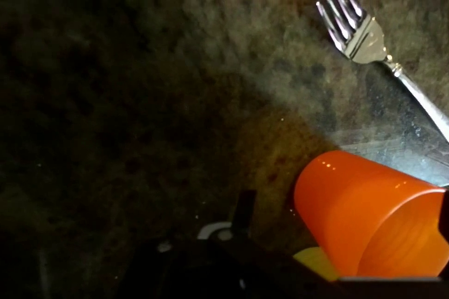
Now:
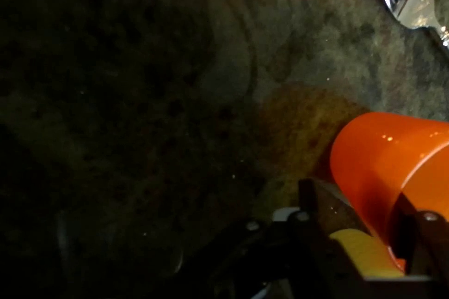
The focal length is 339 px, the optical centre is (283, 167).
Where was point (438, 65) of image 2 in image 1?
[392, 92]
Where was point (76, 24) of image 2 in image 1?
[25, 105]
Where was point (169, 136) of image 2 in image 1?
[130, 190]
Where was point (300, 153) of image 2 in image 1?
[260, 187]
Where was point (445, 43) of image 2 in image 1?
[396, 73]
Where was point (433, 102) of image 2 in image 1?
[389, 125]
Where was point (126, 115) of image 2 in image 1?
[85, 179]
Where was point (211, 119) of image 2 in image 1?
[169, 171]
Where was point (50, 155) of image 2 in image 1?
[15, 223]
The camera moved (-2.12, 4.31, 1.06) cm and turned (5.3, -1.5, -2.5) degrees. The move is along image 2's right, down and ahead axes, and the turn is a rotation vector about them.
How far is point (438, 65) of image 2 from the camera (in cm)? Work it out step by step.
Match in image 1: (392, 92)
Lens distortion: small
Corrected for the turn = (392, 92) rotated by (-5.3, 1.5, 2.5) degrees = (403, 129)
Parallax in y = 129 - 65 = 64 px
Pixels from centre = 129 - 167 = -38 px
Depth = (focal length · move down - pixels from centre · move ahead) / parallax = (339 · 4.31 - (-38) · 1.06) / 64 = (1461.09 - (-40.28)) / 64 = 1501.37 / 64 = 23.5 cm
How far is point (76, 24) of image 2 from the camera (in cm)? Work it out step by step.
Match in image 1: (25, 105)
Lens distortion: small
Corrected for the turn = (25, 105) rotated by (-5.3, 1.5, 2.5) degrees = (44, 127)
Parallax in y = 127 - 24 = 103 px
Pixels from centre = 127 - 167 = -40 px
Depth = (focal length · move down - pixels from centre · move ahead) / parallax = (339 · 4.31 - (-40) · 1.06) / 103 = (1461.09 - (-42.4)) / 103 = 1503.49 / 103 = 14.6 cm
